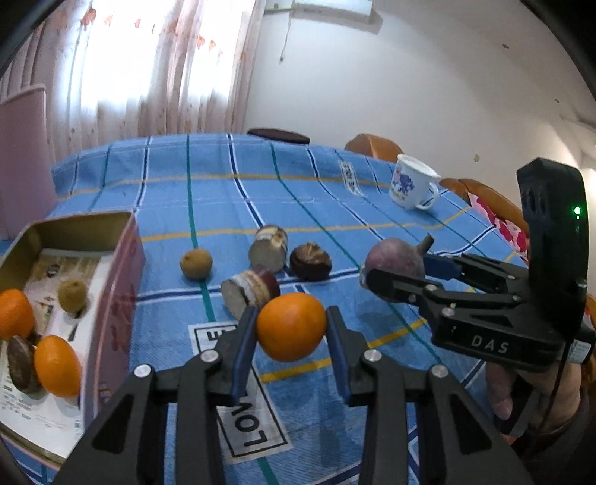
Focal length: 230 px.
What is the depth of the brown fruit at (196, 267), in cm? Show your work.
Actual span ≈ 2.6 cm
Edge pixels: (196, 248), (196, 280)
Apparent span = 280 - 248 = 32 px
Depth = focal length × actual span / apparent span = 230 × 2.6 / 32 = 18.7 cm
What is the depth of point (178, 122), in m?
1.226
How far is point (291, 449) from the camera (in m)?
0.092
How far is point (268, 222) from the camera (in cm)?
27.1
